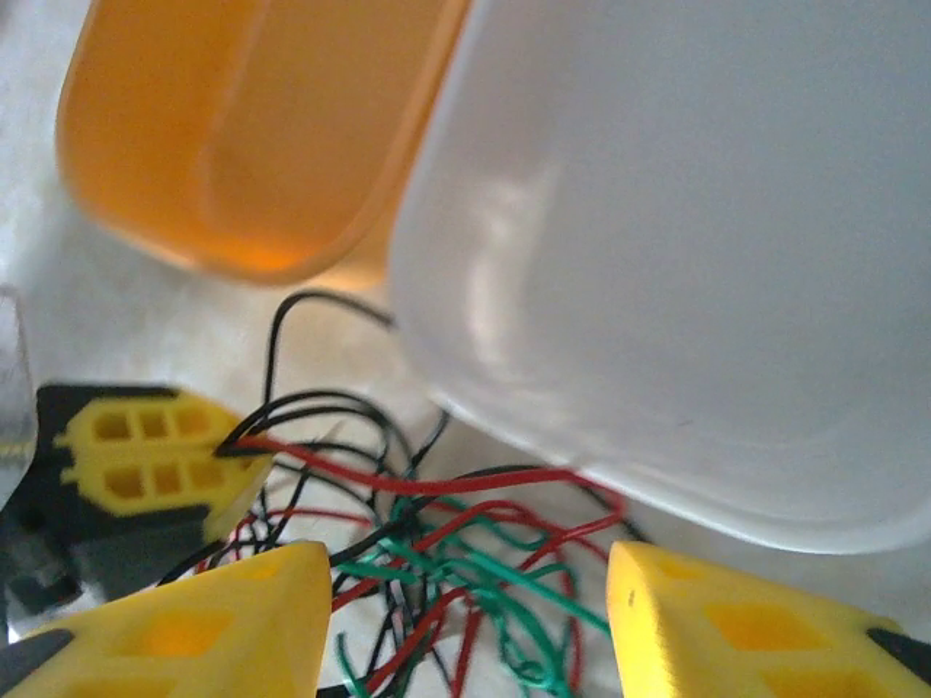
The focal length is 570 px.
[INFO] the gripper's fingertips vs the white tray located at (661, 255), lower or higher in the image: lower
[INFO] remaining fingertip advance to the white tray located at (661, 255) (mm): 131
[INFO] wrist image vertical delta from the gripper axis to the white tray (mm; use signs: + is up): 16
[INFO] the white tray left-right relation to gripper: right
